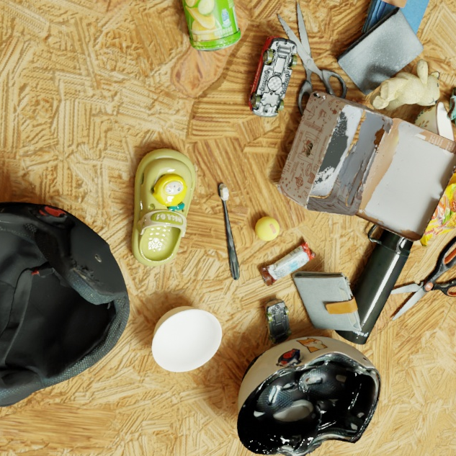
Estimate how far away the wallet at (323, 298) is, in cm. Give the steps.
Edge pixels: (293, 275), (361, 330)
Physical span across the view ≈ 15.7 cm
Apparent span = sqrt((361 - 293)^2 + (330 - 275)^2) = 87 px
Focal length ≈ 660 px
Distance from the camera = focal length * physical span / apparent span = 660 * 15.7 / 87 = 119.1 cm
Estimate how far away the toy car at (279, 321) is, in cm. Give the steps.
Edge pixels: (274, 298), (280, 342)
Physical span across the view ≈ 8.1 cm
Apparent span = sqrt((280 - 274)^2 + (342 - 298)^2) = 44 px
Distance from the camera = focal length * physical span / apparent span = 660 * 8.1 / 44 = 121.5 cm
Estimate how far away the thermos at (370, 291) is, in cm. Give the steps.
Edge pixels: (392, 232), (356, 343)
Physical span across the view ≈ 21.8 cm
Apparent span = sqrt((392 - 356)^2 + (343 - 232)^2) = 117 px
Distance from the camera = focal length * physical span / apparent span = 660 * 21.8 / 117 = 123.0 cm
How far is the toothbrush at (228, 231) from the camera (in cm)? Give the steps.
Edge pixels: (221, 182), (237, 280)
Physical span across the view ≈ 16.2 cm
Apparent span = sqrt((237 - 221)^2 + (280 - 182)^2) = 99 px
Distance from the camera = focal length * physical span / apparent span = 660 * 16.2 / 99 = 108.0 cm
